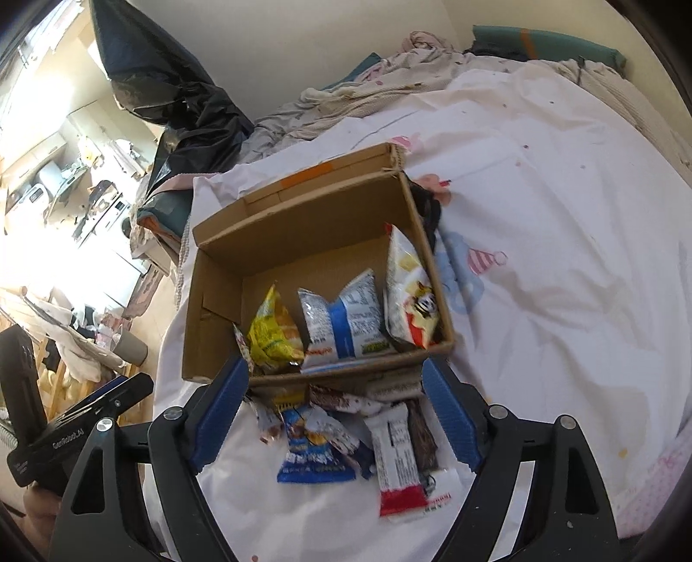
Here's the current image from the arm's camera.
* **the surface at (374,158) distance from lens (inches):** 16.2
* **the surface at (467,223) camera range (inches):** 12.9
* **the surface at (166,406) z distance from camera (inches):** 14.6
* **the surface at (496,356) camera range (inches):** 8.8
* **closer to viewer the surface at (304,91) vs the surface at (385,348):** surface at (385,348)
